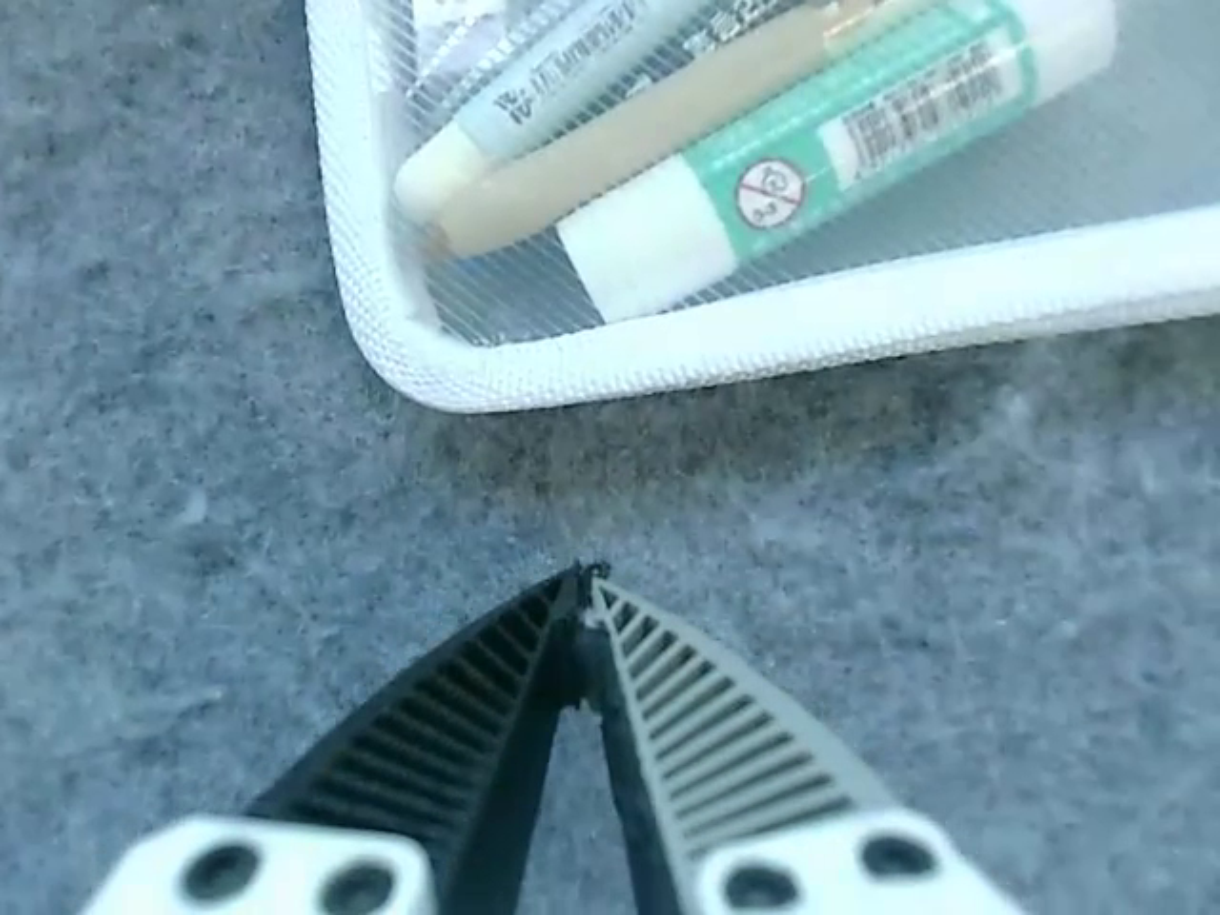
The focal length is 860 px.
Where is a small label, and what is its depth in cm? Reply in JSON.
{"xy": [942, 81], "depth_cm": 11.8}
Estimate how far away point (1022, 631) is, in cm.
12.7
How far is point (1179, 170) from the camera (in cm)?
12.9
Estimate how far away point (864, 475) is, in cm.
13.4
